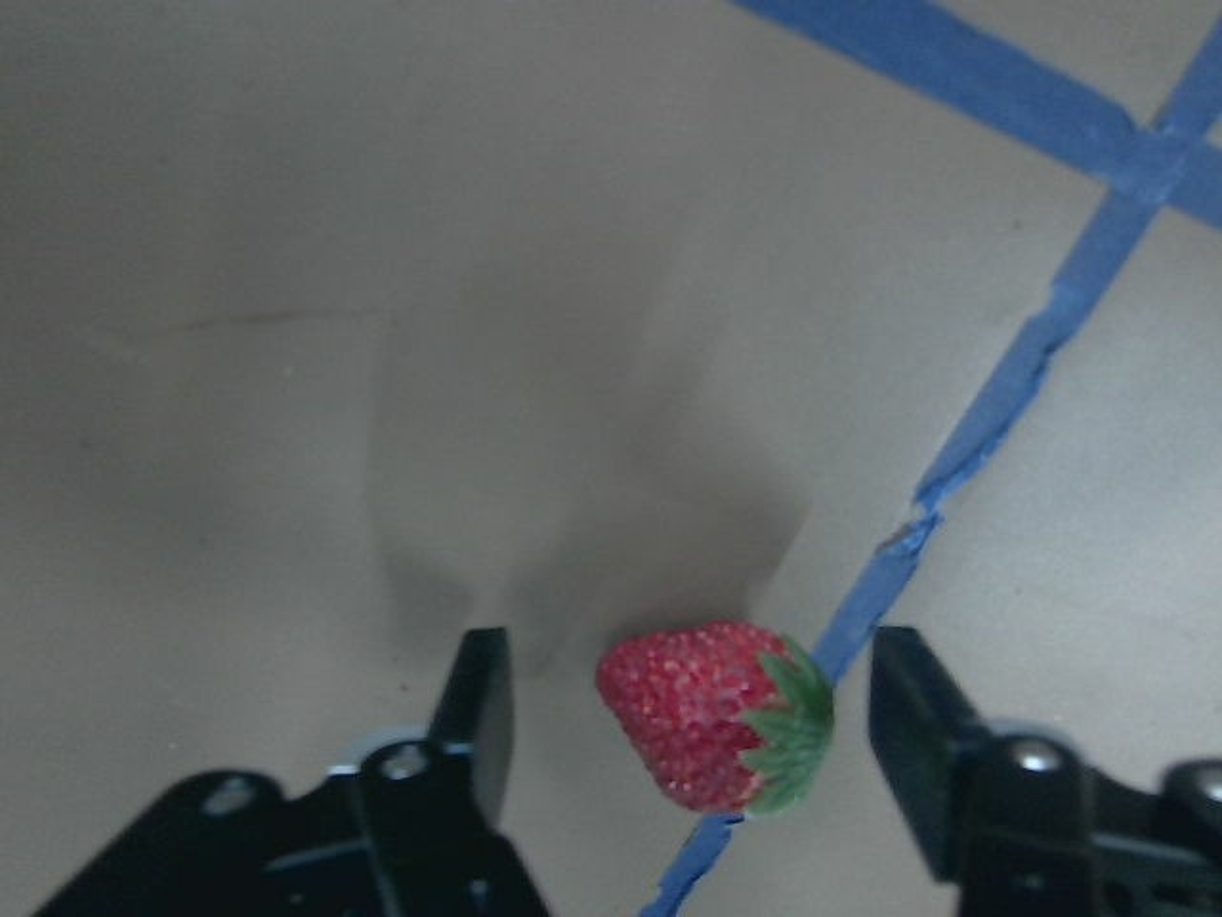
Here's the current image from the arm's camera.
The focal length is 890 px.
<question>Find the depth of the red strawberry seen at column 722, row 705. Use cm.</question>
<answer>Around 13.9 centimetres.</answer>
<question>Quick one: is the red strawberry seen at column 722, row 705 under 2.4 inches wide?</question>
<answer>Yes</answer>
